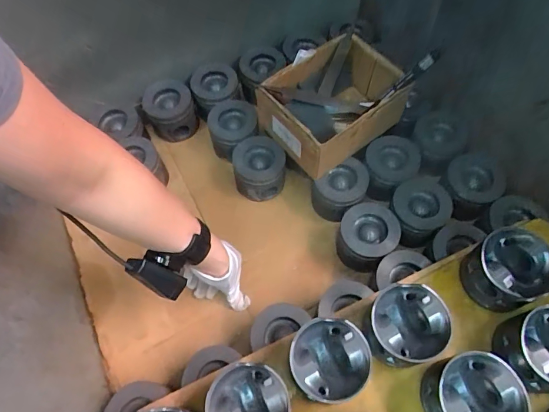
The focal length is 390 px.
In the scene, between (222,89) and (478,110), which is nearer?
(478,110)

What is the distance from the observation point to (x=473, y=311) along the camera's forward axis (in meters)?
0.521

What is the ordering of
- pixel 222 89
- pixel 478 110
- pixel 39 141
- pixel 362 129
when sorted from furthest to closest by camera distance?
pixel 222 89 > pixel 478 110 > pixel 362 129 > pixel 39 141

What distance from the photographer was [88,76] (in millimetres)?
678

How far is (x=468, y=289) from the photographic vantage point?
51.7cm

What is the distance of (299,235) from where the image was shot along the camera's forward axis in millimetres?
680

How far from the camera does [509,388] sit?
1.372ft

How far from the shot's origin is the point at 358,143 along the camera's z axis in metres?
0.651

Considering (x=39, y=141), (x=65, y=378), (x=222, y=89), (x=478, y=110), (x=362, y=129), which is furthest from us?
(x=222, y=89)

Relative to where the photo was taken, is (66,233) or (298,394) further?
(66,233)

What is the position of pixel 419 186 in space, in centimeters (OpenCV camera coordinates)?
(24.1, -3.2, 65.4)

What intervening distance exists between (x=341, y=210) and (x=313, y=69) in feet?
0.858

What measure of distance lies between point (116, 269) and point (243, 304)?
217 mm

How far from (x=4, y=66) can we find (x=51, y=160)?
0.074m

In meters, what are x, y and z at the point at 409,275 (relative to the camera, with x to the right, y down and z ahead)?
(0.192, 0.098, 0.559)

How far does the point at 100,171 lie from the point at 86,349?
353 millimetres

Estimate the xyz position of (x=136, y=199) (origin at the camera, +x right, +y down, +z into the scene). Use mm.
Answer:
(-128, -6, 363)

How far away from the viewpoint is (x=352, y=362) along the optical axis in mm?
442

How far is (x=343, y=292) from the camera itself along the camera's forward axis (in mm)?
556

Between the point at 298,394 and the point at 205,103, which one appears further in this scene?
the point at 205,103

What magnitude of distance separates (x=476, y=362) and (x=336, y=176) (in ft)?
1.129

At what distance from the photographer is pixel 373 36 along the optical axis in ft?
2.897

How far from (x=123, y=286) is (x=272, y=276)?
24.1 cm
